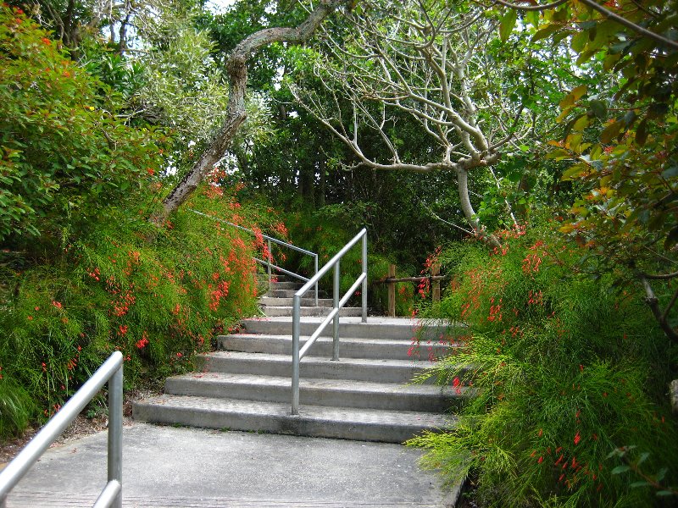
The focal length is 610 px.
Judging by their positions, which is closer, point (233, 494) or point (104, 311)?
point (233, 494)

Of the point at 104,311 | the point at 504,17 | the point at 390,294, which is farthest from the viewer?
the point at 390,294

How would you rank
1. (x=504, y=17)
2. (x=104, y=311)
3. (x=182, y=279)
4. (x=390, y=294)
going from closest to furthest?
(x=504, y=17) → (x=104, y=311) → (x=182, y=279) → (x=390, y=294)

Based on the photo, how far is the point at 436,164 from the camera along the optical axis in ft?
23.4

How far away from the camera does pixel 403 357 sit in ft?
17.3

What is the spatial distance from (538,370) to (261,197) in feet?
25.4

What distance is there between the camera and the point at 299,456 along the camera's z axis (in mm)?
3783

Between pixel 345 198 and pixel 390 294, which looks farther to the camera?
pixel 345 198

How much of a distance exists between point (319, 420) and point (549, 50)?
161 inches

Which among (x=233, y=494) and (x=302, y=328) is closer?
(x=233, y=494)

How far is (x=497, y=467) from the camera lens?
2.94m

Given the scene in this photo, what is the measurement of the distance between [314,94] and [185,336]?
532 centimetres

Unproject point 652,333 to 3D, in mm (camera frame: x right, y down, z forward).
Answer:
(1626, 410, 3141)

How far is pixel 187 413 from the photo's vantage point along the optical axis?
4.53 m

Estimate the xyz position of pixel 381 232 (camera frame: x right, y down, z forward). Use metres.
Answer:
(0.74, -0.37, 10.49)

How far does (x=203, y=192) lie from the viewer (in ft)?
23.7

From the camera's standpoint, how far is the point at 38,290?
4.34 meters

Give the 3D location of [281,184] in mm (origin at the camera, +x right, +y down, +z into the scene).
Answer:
(-1051, -1285, 11141)

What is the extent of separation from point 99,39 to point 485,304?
5746 mm

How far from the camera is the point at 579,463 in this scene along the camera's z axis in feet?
8.66

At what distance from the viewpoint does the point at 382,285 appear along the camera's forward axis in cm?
952

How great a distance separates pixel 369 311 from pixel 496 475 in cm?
665

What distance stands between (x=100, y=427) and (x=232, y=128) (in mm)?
3084
